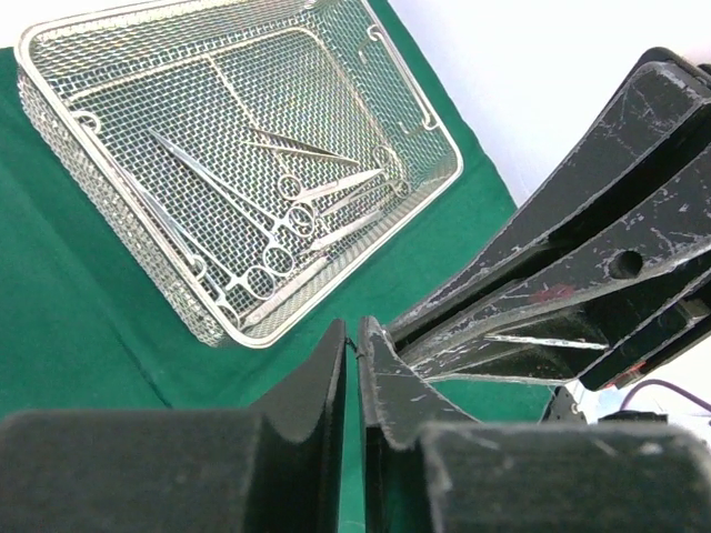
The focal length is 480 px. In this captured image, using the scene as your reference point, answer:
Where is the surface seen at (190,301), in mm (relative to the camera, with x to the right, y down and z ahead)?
(-110, 23, 318)

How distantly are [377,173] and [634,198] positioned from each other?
40.6 centimetres

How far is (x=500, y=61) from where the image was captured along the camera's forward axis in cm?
68.1

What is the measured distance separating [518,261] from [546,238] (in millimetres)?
11

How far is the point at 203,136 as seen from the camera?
0.413 m

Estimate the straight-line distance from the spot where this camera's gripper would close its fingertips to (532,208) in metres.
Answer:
0.068

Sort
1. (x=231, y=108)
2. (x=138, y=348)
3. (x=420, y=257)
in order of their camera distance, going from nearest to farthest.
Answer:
(x=138, y=348)
(x=231, y=108)
(x=420, y=257)

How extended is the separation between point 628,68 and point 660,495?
0.708 meters

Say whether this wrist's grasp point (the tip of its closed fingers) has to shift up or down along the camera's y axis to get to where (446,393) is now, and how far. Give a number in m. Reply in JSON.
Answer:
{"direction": "down", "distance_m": 0.116}

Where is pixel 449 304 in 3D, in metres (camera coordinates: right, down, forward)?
(0.030, 0.012, 0.153)

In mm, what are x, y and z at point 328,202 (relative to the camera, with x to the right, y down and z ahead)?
(-27, -64, 479)

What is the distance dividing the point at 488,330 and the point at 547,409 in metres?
0.531

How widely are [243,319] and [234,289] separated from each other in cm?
2.5

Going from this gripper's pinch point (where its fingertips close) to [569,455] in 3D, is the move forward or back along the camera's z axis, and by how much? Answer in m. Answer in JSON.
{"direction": "back", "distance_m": 0.118}

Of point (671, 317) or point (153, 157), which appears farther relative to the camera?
point (153, 157)

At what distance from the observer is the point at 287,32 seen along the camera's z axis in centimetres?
51.5

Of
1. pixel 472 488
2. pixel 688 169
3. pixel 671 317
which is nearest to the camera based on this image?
pixel 472 488

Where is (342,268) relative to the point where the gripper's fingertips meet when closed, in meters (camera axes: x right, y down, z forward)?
(-0.010, -0.018, 0.249)

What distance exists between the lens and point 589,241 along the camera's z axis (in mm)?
139

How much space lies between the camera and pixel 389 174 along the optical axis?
54.8 cm

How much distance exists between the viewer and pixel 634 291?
154 millimetres

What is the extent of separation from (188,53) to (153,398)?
0.983 feet

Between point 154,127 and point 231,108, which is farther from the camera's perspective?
point 231,108

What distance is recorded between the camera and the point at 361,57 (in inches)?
21.00

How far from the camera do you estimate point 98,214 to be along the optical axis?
0.345m

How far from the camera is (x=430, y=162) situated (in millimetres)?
550

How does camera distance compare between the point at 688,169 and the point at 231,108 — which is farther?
the point at 231,108
